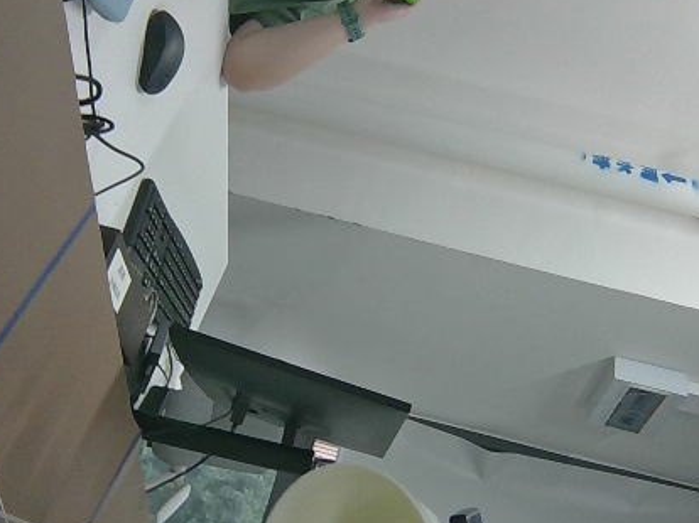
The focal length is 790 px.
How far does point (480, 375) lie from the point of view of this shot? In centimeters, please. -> Around 277 centimeters
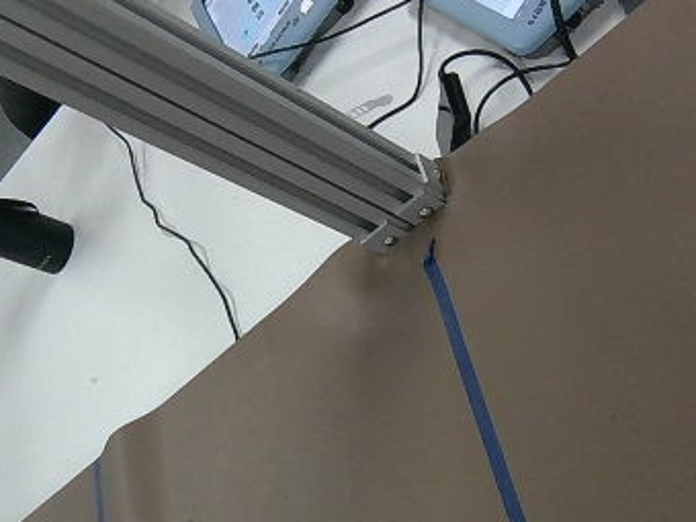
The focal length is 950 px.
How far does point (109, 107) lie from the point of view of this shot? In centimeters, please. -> Around 50 centimeters
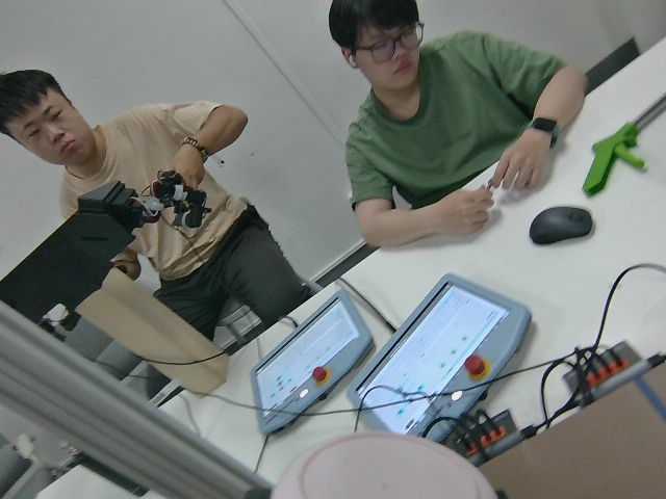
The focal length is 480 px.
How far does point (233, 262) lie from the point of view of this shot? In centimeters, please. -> Around 150 centimeters
